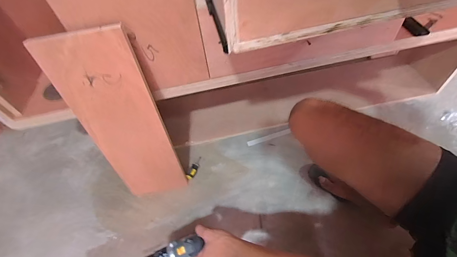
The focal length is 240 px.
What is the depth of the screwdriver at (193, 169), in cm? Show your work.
Edge pixels: (200, 156), (188, 180)
Actual size parallel to the image plane ≈ 10.2 cm
Size in pixels = √((200 - 188)² + (180 - 156)²) = 27 px
Distance from the camera = focal length · actual size / size in pixels = 240 · 10.2 / 27 = 90.7 cm
